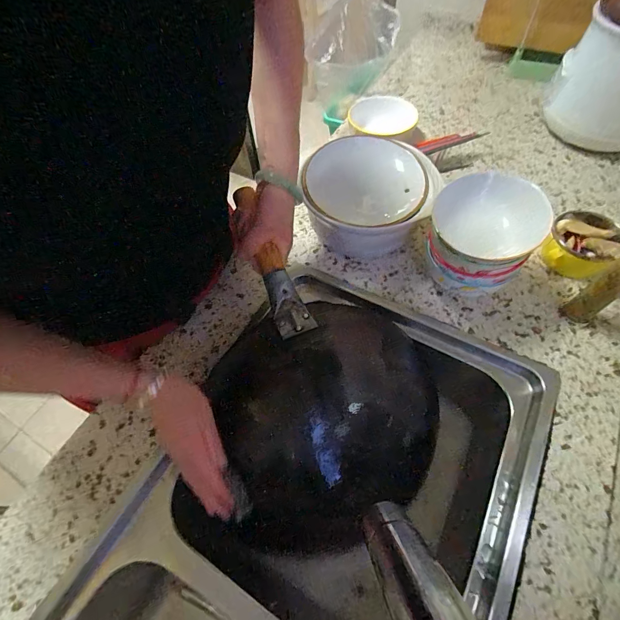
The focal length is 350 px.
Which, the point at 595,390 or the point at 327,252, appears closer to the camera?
the point at 595,390

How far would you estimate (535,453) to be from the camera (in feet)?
1.303

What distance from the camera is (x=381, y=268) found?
1.805 feet

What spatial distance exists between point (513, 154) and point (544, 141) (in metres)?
0.075

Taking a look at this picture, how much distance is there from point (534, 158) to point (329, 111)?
0.500 meters

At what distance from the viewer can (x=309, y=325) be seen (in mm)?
425

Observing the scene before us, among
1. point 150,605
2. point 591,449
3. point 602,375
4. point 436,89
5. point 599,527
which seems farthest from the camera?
point 436,89

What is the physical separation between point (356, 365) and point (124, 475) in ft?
1.003

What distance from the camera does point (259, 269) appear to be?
446 mm

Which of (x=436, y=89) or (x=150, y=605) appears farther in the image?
(x=436, y=89)

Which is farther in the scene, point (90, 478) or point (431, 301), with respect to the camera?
point (431, 301)

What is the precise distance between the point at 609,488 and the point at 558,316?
8.54 inches

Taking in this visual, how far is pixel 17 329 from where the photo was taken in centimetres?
33.1

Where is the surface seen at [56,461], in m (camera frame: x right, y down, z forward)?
(-0.308, 0.184, 0.422)

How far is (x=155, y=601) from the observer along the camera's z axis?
504 mm

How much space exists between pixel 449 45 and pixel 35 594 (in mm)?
1296

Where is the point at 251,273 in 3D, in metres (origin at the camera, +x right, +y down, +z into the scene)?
(-0.094, -0.059, 0.558)

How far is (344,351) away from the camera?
41.5cm

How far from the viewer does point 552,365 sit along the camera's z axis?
0.452 metres

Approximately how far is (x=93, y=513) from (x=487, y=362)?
0.516m

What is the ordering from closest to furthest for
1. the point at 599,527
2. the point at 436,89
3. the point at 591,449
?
1. the point at 599,527
2. the point at 591,449
3. the point at 436,89

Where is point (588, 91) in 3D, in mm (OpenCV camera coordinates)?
(483, -379, 603)

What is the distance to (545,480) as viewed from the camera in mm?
383
